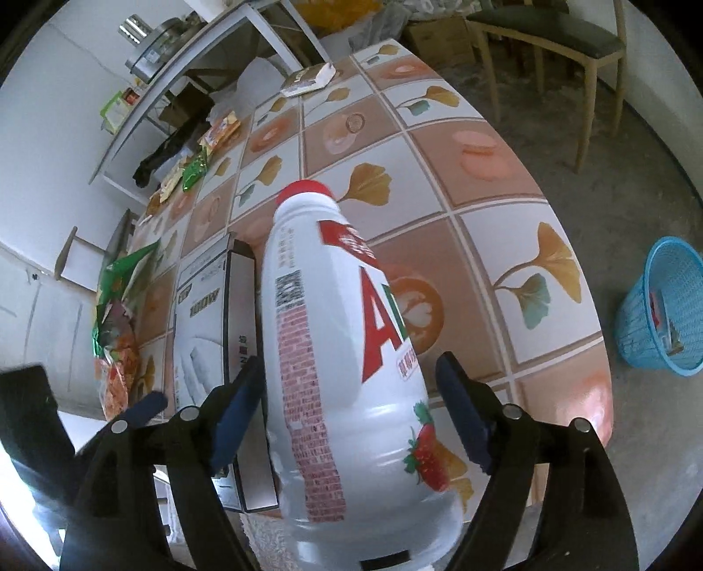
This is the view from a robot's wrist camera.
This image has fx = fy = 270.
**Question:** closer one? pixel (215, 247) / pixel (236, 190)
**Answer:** pixel (215, 247)

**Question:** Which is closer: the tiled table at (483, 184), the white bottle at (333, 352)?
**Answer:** the white bottle

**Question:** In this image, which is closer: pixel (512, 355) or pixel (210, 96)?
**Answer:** pixel (512, 355)

